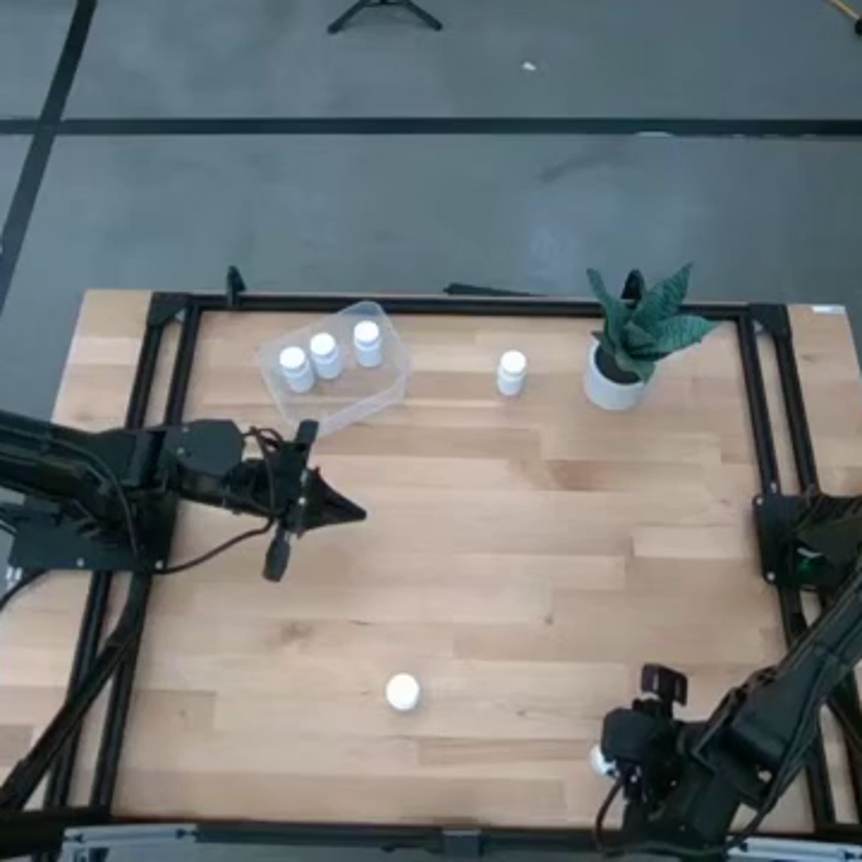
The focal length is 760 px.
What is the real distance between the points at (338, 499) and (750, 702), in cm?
46.8
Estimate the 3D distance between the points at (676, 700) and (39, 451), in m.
0.72
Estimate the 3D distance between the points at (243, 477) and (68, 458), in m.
0.17
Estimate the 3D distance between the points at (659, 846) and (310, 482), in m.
0.53
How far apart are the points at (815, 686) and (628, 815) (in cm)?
25.4
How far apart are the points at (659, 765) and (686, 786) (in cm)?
7.2
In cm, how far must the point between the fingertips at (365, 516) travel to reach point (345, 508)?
2.4
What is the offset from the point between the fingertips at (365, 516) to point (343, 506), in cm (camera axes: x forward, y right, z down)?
-1.0, -2.4, -1.2
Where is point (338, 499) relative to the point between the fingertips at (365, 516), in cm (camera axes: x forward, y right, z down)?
-1.4, -2.8, -2.1
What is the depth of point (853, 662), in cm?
64.2
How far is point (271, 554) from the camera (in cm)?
80.5
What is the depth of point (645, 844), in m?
0.76
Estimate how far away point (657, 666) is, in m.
0.85
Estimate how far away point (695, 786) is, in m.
0.69
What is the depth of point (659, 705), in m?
0.85
